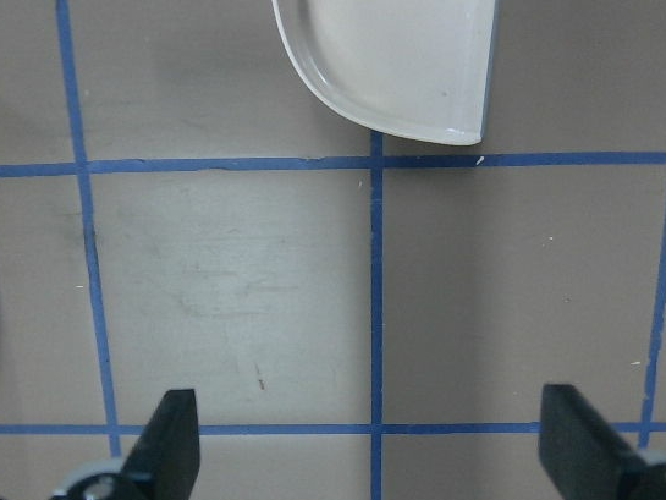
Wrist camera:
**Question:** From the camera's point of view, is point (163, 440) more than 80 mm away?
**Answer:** yes

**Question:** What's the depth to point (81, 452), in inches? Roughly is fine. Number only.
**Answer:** 20

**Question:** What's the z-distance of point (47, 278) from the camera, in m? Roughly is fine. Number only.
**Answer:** 0.48

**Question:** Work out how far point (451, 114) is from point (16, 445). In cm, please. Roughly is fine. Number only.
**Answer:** 48

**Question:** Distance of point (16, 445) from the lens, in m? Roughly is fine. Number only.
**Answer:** 0.51

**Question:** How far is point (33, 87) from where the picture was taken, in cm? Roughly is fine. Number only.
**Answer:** 44

